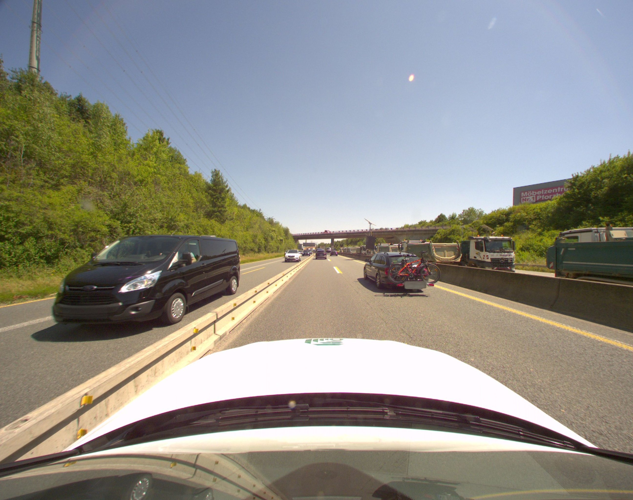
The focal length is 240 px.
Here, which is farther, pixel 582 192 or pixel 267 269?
pixel 582 192

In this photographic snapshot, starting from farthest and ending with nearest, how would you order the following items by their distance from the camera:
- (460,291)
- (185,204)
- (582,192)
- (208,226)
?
(582,192), (208,226), (185,204), (460,291)

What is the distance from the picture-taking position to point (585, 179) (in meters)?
33.4

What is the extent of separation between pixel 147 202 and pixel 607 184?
51451 mm

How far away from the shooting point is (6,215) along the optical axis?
32.3 ft

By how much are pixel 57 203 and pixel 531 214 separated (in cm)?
6070

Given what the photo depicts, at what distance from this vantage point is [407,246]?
84.1 ft

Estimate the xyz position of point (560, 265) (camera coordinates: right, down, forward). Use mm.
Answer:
(9783, 674, 9684)

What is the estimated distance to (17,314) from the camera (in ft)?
18.7

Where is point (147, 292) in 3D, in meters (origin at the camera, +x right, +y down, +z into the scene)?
(-3.78, 0.94, 5.17)

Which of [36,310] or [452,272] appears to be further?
[452,272]

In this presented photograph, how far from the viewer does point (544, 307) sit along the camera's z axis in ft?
20.2

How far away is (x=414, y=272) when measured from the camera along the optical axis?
7778 mm

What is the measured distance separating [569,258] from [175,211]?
2843 cm

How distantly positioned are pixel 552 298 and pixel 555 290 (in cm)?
20

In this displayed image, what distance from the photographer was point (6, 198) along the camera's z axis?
9721 mm

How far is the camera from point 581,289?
5.50 metres

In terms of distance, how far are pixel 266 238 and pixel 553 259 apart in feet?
171

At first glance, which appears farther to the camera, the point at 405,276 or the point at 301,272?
the point at 301,272

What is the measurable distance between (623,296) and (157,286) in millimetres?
9664

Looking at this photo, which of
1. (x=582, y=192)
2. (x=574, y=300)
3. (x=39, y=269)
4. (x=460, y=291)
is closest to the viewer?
(x=574, y=300)

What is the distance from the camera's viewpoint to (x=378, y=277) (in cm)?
943

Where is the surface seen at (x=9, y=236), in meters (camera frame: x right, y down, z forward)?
(-12.65, -0.46, 9.61)
